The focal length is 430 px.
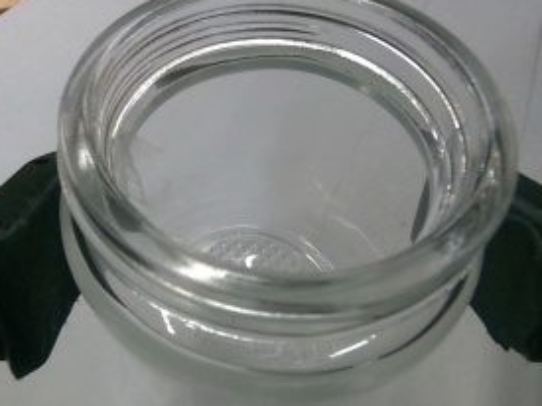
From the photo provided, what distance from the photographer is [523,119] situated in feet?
1.031

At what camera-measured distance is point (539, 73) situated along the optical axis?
34.7 centimetres

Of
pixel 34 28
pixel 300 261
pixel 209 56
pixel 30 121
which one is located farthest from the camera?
pixel 34 28

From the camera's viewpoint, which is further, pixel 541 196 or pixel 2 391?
pixel 2 391

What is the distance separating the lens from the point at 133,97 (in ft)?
0.366

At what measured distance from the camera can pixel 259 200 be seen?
0.181 metres

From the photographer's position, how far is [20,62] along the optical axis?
29.8cm

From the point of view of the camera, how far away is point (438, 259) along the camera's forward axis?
0.236 feet

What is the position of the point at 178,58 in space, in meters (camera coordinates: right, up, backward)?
(-0.026, 0.040, -0.117)

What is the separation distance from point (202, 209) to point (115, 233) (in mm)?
104

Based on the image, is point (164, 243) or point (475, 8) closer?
point (164, 243)

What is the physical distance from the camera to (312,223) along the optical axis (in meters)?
0.183

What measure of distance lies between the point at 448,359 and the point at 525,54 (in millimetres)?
273

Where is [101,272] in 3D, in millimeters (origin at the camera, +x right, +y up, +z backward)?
(-31, -13, -76)

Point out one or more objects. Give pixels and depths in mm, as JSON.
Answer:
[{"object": "jar", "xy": [280, 221], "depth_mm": 180}]

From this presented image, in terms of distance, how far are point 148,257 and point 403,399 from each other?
17.3cm

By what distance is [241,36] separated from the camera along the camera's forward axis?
119mm
